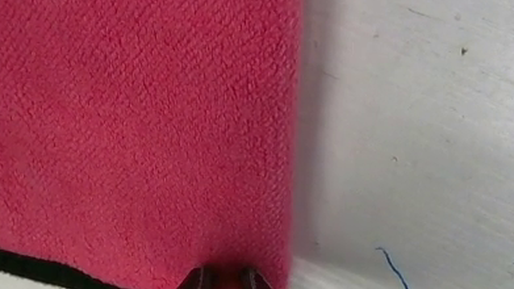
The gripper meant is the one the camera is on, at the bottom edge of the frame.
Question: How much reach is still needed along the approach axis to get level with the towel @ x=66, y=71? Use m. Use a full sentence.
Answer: The forward offset of the towel @ x=66, y=71 from the gripper's fingertips along the gripper's pointing direction is 0.041 m.

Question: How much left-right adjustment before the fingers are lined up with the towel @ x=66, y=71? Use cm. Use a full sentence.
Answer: I need to move sideways to line up with the towel @ x=66, y=71, and the move is 4.4 cm to the left.

